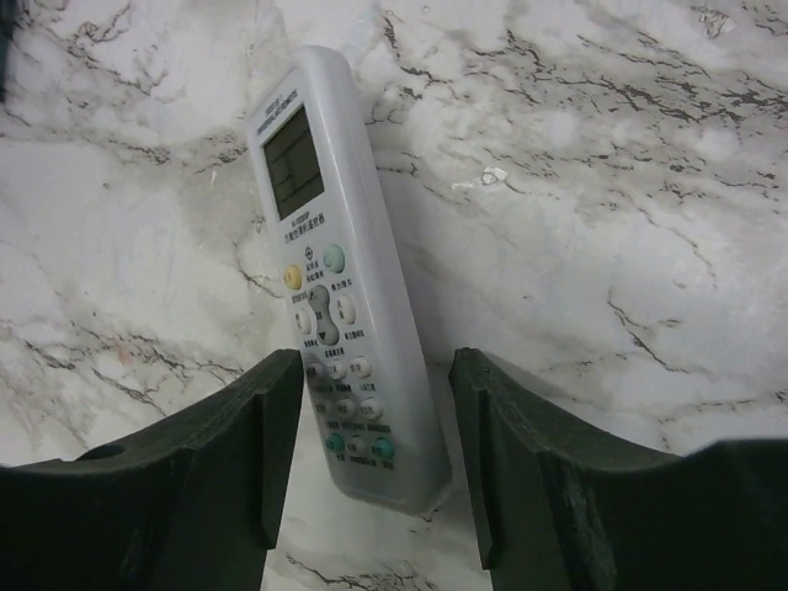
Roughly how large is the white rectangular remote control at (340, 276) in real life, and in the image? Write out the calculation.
Real size ≈ 12.3 cm
Opposite edges: (289, 71), (400, 510)
Apparent size = √((400 - 289)² + (510 - 71)²) = 453 px
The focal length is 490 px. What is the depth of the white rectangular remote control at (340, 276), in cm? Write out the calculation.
Depth = focal length × real size / apparent size = 490 × 12.3 / 453 = 13.3 cm
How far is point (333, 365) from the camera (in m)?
0.138
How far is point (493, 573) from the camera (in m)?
0.101
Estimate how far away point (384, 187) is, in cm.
15.8
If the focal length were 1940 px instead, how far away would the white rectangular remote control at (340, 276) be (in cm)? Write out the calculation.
Depth = focal length × real size / apparent size = 1940 × 12.3 / 453 = 52.7 cm
